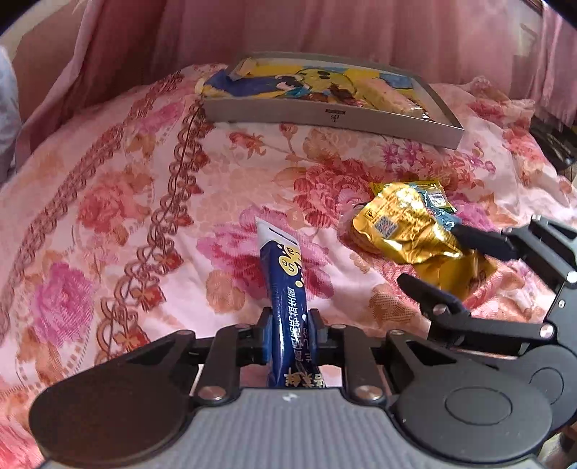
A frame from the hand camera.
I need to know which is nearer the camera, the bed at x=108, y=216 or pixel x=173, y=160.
The bed at x=108, y=216.

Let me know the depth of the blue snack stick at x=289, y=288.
15.1 cm.

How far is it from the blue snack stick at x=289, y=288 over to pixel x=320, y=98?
29.5 cm.

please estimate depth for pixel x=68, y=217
22.7 cm.

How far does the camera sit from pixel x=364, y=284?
21.2 cm.

